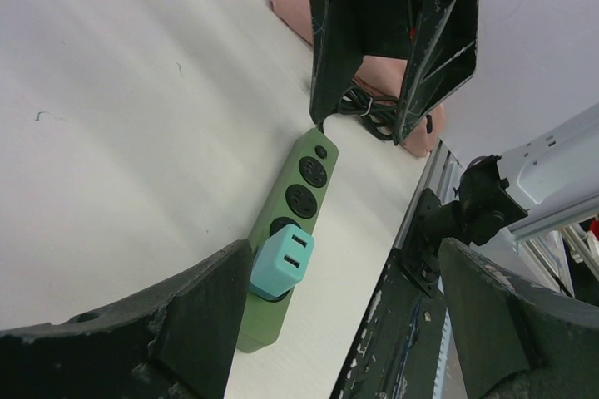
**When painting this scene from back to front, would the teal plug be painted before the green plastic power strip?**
no

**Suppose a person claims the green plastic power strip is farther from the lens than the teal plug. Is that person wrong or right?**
right

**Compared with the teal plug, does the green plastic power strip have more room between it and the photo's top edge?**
no

